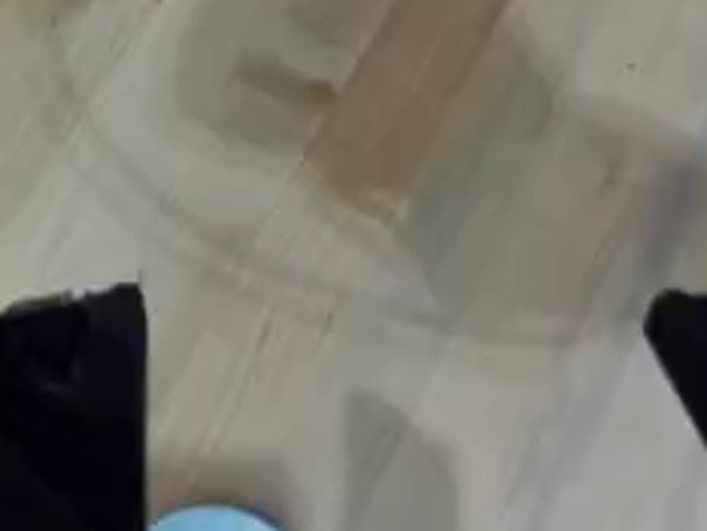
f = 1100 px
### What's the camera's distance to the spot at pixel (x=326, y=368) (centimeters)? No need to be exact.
About 46 centimeters

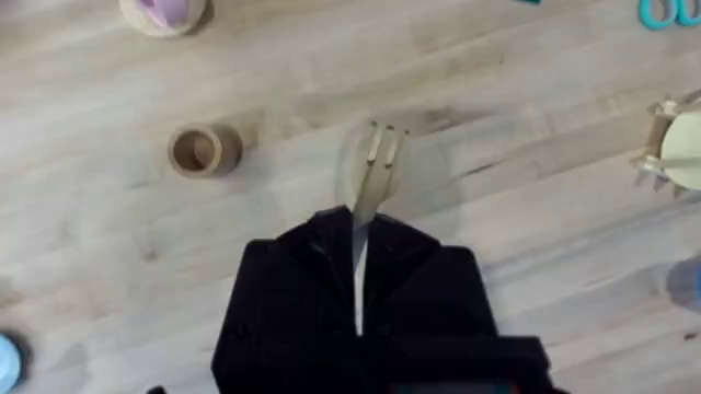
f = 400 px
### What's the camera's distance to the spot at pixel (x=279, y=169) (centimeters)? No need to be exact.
About 48 centimeters

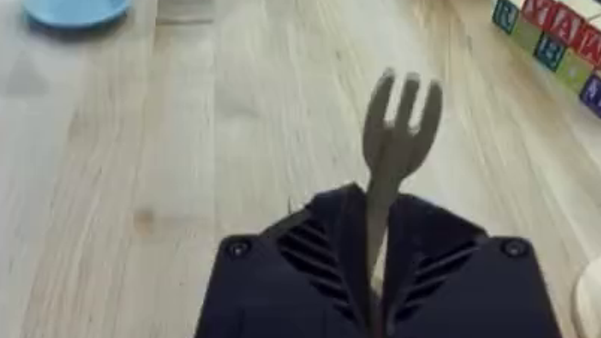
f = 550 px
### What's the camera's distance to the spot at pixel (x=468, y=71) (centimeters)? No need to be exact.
About 45 centimeters

